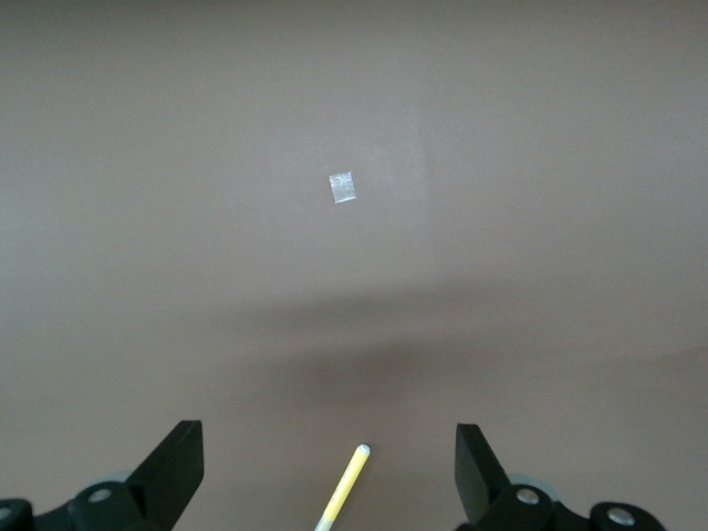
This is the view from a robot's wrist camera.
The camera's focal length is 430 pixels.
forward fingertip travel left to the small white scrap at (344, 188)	316 mm
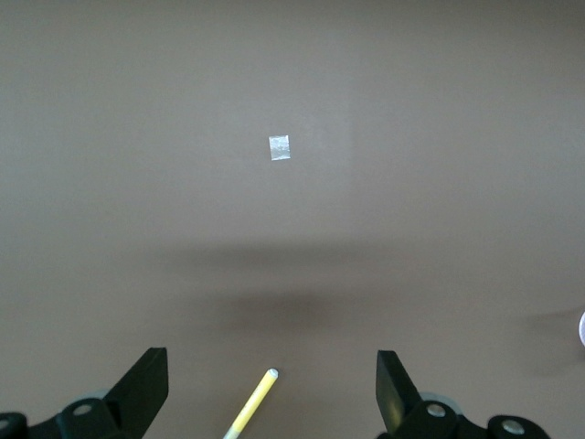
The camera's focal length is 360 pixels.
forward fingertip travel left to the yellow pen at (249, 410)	294 mm
